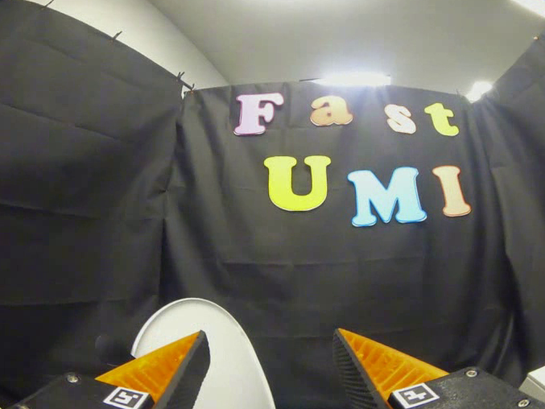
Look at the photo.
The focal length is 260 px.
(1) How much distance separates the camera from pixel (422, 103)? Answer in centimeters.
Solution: 144.9 cm.
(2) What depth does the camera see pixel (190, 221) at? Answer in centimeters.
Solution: 122.1 cm.
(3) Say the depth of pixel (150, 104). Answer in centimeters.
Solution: 124.5 cm.
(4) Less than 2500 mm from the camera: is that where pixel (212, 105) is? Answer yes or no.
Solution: Yes.
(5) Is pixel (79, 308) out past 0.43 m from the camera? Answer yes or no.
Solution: Yes.
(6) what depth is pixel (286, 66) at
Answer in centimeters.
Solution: 305.4 cm.
